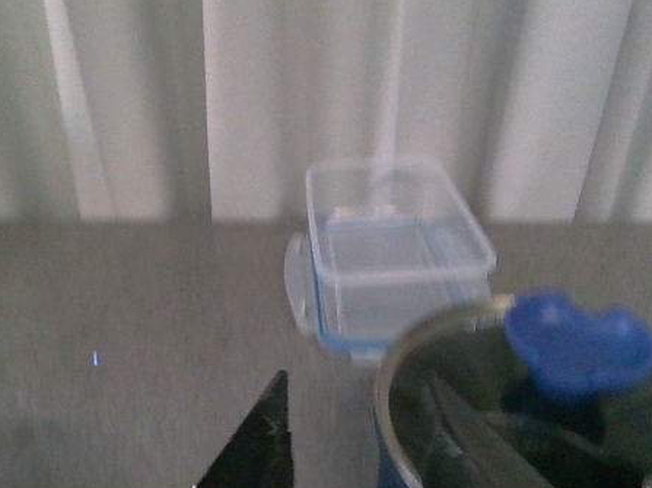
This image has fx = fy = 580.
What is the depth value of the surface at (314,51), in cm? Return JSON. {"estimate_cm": 56.0}
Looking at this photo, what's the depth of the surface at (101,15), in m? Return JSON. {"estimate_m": 0.530}
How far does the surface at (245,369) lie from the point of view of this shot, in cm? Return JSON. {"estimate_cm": 45.3}
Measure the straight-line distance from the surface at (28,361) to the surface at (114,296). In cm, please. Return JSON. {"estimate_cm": 10.5}
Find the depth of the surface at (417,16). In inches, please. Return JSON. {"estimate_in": 21.1}
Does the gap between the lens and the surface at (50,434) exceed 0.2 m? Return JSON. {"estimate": true}
